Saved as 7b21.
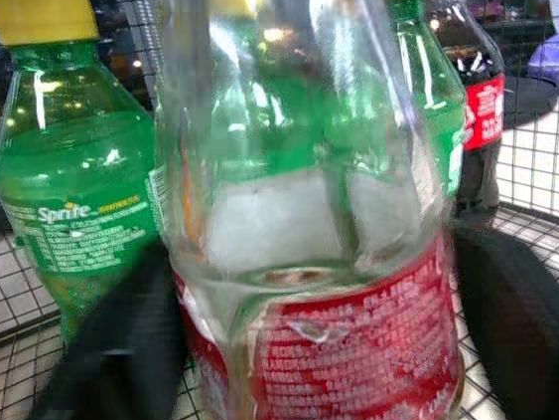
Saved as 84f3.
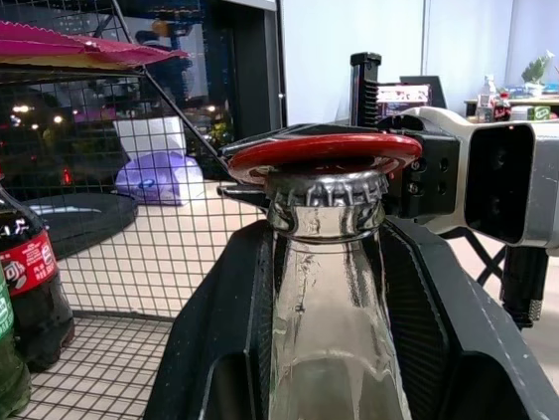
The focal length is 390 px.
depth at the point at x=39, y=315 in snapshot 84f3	292 millimeters
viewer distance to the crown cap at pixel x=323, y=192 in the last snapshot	73 millimeters
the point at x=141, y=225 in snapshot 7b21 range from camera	141 millimeters
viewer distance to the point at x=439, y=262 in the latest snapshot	72 millimeters
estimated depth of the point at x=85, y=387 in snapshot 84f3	274 millimeters
